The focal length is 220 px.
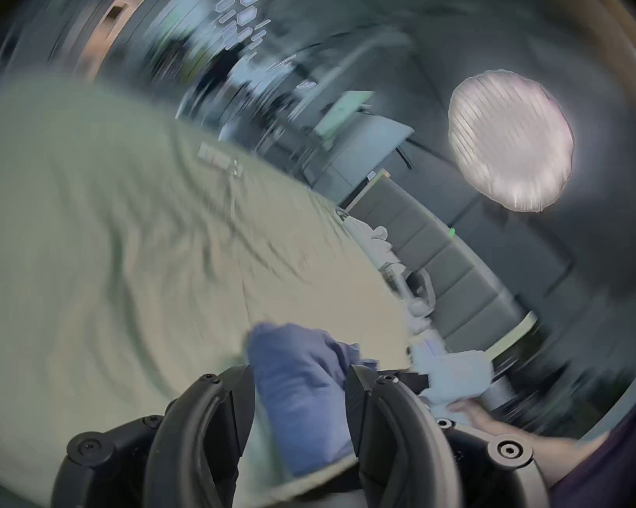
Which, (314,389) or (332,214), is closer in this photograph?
(314,389)

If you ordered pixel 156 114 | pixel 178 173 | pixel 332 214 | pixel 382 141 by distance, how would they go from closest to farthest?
pixel 178 173
pixel 156 114
pixel 332 214
pixel 382 141

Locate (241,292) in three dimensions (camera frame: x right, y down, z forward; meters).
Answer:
(-0.111, 0.055, 0.303)

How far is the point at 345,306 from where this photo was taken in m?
0.486

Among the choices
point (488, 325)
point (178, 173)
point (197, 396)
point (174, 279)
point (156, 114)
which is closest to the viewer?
point (197, 396)

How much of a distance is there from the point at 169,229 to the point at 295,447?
1.073 feet

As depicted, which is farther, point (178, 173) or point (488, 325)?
point (488, 325)

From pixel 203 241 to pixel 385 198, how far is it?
3.711ft

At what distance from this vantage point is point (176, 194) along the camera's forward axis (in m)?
0.353

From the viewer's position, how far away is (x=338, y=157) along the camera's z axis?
3691 millimetres

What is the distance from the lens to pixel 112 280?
16.8cm

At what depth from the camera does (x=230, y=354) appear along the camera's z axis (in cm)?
21.7

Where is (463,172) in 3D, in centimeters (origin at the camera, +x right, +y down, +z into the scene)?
(96.4, -55.4, 120.9)

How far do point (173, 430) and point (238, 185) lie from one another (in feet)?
2.047

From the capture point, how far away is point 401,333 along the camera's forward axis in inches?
22.99

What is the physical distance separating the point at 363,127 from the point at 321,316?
13.070ft

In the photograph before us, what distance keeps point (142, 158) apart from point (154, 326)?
0.384m

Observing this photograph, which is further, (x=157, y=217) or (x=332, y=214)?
(x=332, y=214)

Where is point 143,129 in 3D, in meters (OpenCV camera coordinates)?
(-0.471, -0.362, 0.423)

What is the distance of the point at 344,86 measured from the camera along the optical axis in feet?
16.003

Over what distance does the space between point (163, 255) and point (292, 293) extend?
22.6cm

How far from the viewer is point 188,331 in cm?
20.1

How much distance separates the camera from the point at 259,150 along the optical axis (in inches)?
138.35
